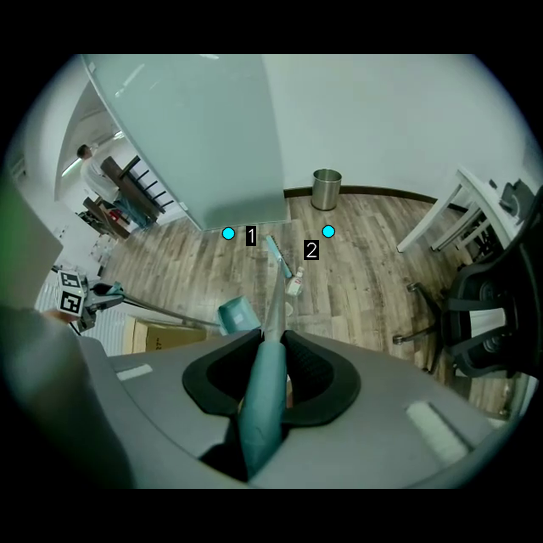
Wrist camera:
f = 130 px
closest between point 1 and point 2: Point 2.
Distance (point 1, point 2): 0.88 meters.
